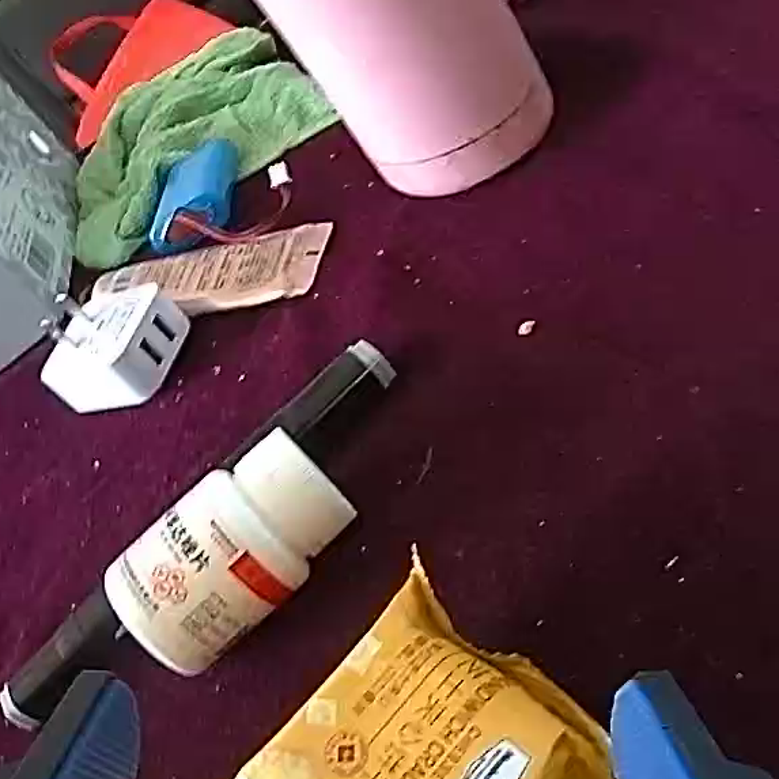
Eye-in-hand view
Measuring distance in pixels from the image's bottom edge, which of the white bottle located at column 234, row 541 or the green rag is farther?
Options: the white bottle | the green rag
the green rag
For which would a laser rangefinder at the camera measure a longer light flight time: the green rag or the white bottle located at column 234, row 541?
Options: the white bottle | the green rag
the green rag
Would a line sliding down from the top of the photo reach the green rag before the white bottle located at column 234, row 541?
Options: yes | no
yes
